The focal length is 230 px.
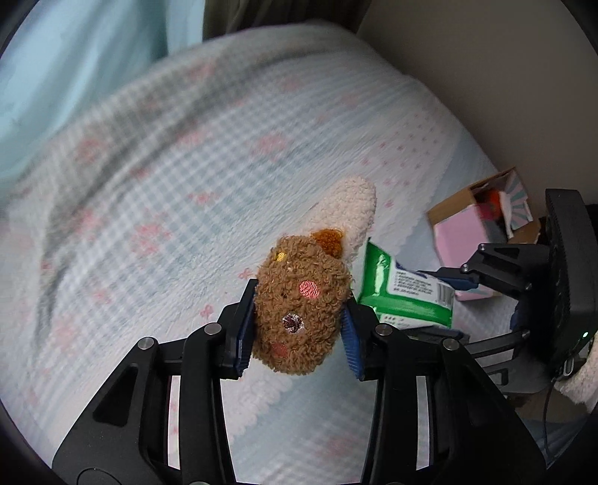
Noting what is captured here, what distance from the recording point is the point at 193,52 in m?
0.259

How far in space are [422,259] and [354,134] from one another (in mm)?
228

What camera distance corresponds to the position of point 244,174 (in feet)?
0.900

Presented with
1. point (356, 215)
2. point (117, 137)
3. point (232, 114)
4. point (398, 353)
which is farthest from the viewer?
point (232, 114)

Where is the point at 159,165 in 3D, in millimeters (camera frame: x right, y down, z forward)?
(-178, -96, 244)

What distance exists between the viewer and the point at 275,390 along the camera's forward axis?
22.2 cm

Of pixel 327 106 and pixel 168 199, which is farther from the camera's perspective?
pixel 327 106

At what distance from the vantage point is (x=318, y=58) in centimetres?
37.4

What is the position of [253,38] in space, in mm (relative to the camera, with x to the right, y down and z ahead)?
(-88, -383, 299)

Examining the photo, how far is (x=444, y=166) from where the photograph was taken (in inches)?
15.47

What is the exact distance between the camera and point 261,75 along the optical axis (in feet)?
1.020

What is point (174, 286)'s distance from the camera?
0.222 metres

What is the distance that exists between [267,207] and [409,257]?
0.214m

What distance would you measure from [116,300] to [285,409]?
0.230 meters

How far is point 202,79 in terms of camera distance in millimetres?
262

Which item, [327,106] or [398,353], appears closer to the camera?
[398,353]

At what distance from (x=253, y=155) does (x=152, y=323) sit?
24.0 centimetres

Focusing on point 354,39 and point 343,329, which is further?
point 354,39

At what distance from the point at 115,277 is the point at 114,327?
59 mm

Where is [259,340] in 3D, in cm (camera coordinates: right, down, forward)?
(-1.7, 4.2, 9.2)

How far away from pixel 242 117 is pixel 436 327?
0.339 meters

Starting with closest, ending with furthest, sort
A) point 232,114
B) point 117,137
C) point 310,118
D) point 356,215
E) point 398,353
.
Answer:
point 398,353, point 356,215, point 117,137, point 232,114, point 310,118

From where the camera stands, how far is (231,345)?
72mm
